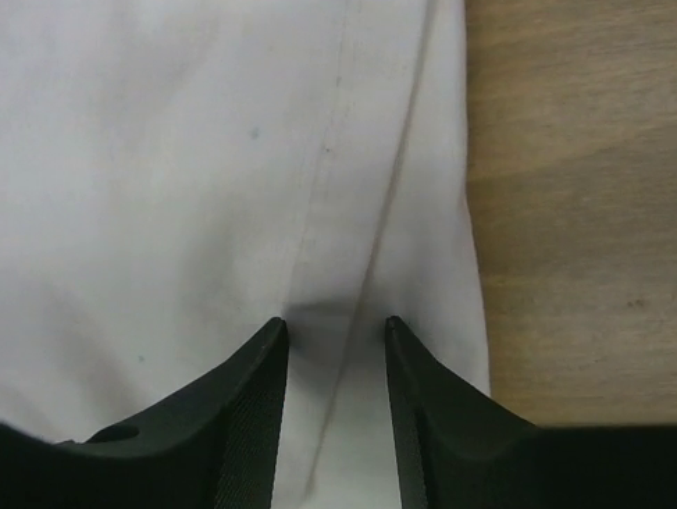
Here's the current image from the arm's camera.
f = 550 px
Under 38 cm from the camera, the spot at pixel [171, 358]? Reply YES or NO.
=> YES
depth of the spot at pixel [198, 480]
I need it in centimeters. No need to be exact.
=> approx. 7 cm
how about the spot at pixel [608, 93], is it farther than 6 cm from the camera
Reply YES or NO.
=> YES
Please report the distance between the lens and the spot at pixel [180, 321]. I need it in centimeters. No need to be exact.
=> approx. 16 cm
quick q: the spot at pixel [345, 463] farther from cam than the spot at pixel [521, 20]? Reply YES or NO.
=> YES
